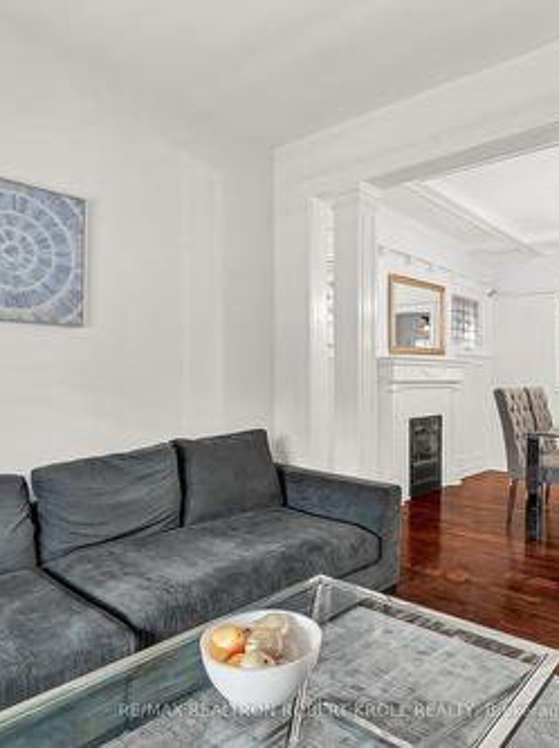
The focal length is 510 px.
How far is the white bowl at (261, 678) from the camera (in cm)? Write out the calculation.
Edge pixels: (198, 648), (321, 648)
Actual size ≈ 26.7 cm
Apparent size = 321 − 198 = 123 px
Depth = focal length × actual size ÷ apparent size = 510 × 26.7 ÷ 123 = 110.7 cm
